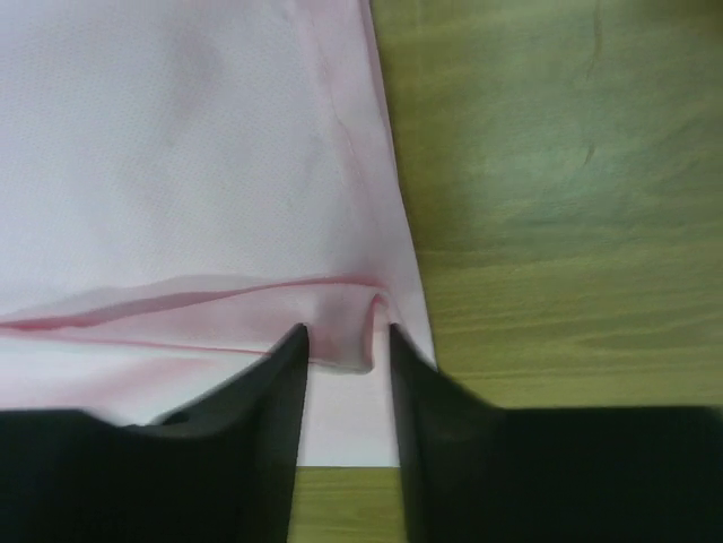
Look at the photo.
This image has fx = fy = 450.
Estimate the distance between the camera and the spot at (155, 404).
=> Estimated at 22.4 cm.
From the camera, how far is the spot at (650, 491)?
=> About 3.0 cm from the camera.
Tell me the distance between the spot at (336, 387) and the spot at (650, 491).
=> 18.1 cm
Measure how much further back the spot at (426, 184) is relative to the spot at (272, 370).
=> Approximately 3.9 cm.
